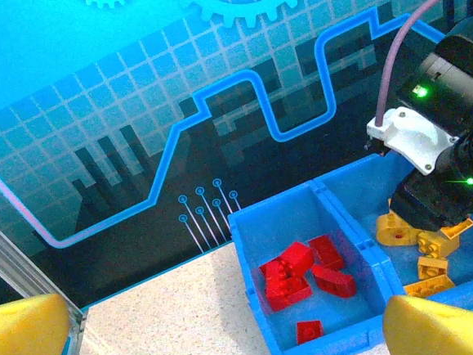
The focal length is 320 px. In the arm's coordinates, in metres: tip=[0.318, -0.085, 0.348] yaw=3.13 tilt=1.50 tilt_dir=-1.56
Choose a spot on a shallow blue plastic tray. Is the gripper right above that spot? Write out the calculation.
Shallow blue plastic tray: at (339, 204)
Going straight down, the gripper lands: below the picture
Offset right in the picture ≈ 0.091 m
Offset up in the picture ≈ 0.316 m
Picture right, in the arm's axes = (cos(yaw), sin(yaw)) = (cos(3.13), sin(3.13)) = (-1.000, 0.012)
Picture up, in the arm's axes = (-sin(yaw), cos(yaw)) = (-0.012, -1.000)
Move = offset right · picture right + offset up · picture up = 0.091 · (-1.000, 0.012) + 0.316 · (-0.012, -1.000) = (-0.095, -0.315) m
New position = tip + move = (0.318, -0.085) + (-0.095, -0.315) = (0.223, -0.400) m
Length of the move = √((-0.095)² + (-0.315)²) = 0.329 m
Lined up (within 0.02 m)? 0.329 ≥ 0.02, so no
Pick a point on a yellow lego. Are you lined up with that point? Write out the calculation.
Yellow lego: at (432, 267)
Going straight down, the gripper lands: below the picture
Offset right in the picture ≈ 0.175 m
Offset up in the picture ≈ 0.242 m
Picture right, in the arm's axes = (cos(yaw), sin(yaw)) = (cos(3.13), sin(3.13)) = (-1.000, 0.012)
Picture up, in the arm's axes = (-sin(yaw), cos(yaw)) = (-0.012, -1.000)
Move = offset right · picture right + offset up · picture up = 0.175 · (-1.000, 0.012) + 0.242 · (-0.012, -1.000) = (-0.178, -0.240) m
New position = tip + move = (0.318, -0.085) + (-0.178, -0.240) = (0.140, -0.325) m
Length of the move = √((-0.178)² + (-0.240)²) = 0.299 m
Lined up (within 0.02 m)? 0.299 ≥ 0.02, so no
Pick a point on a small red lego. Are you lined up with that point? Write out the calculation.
Small red lego: at (336, 282)
Going straight down, the gripper lands: below the picture
Offset right in the picture ≈ 0.054 m
Offset up in the picture ≈ 0.255 m
Picture right, in the arm's axes = (cos(yaw), sin(yaw)) = (cos(3.13), sin(3.13)) = (-1.000, 0.012)
Picture up, in the arm's axes = (-sin(yaw), cos(yaw)) = (-0.012, -1.000)
Move = offset right · picture right + offset up · picture up = 0.054 · (-1.000, 0.012) + 0.255 · (-0.012, -1.000) = (-0.057, -0.254) m
New position = tip + move = (0.318, -0.085) + (-0.057, -0.254) = (0.261, -0.339) m
Length of the move = √((-0.057)² + (-0.254)²) = 0.260 m
Lined up (within 0.02 m)? 0.260 ≥ 0.02, so no
